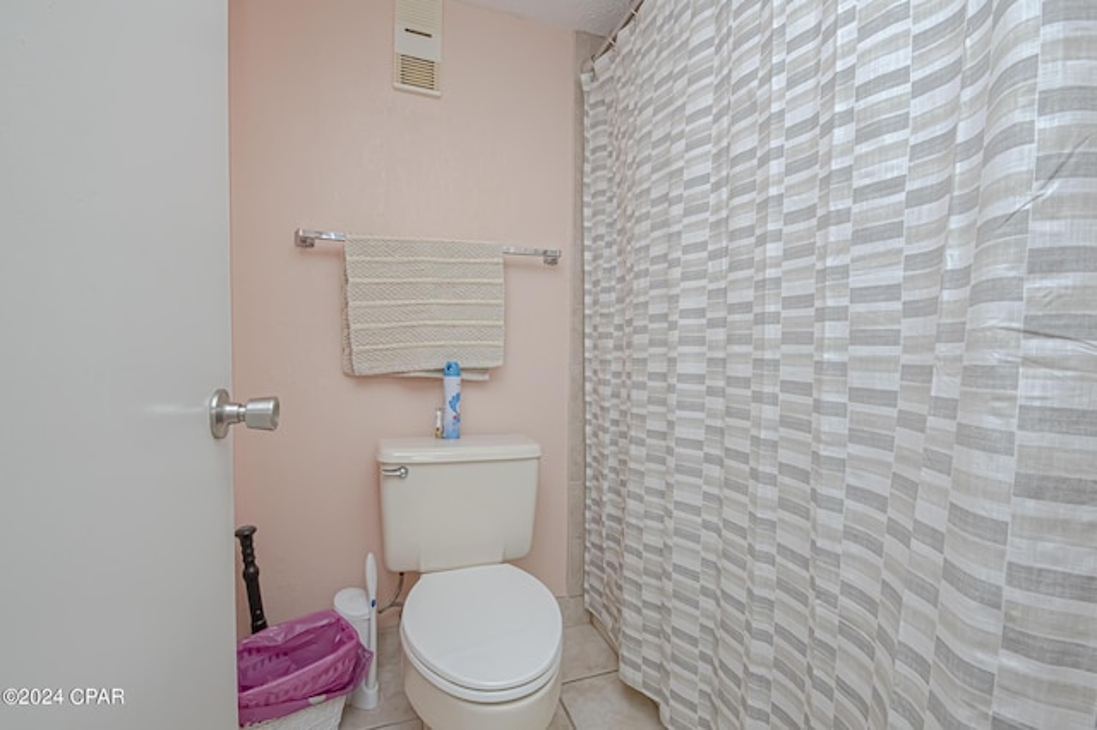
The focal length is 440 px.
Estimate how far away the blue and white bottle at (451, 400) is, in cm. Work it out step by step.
Opposite edges: (451, 361), (451, 439)
True size ≈ 24.7 cm
Size in the image = 439 - 361 = 78 px
Distance from the camera = focal length · true size / size in the image = 440 · 24.7 / 78 = 139.3 cm
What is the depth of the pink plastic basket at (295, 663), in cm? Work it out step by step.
Opposite edges: (237, 696), (370, 653)
True size ≈ 34.2 cm
Size in the image = √((370 - 237)² + (696 - 653)²) = 140 px
Distance from the camera = focal length · true size / size in the image = 440 · 34.2 / 140 = 107.5 cm
